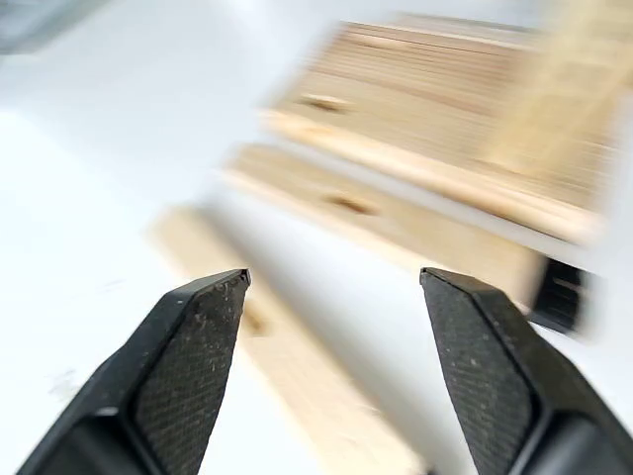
Question: Is the point at (584, 174) nearer to the camera than the point at (70, 301), or the other way round?
Answer: the point at (584, 174)

Question: How far does the point at (129, 263) lie from the point of view of this shot, in millimetres?
Answer: about 232 mm

Question: How far from the point at (584, 174) is the point at (485, 166), in millimetres?
Answer: about 51 mm

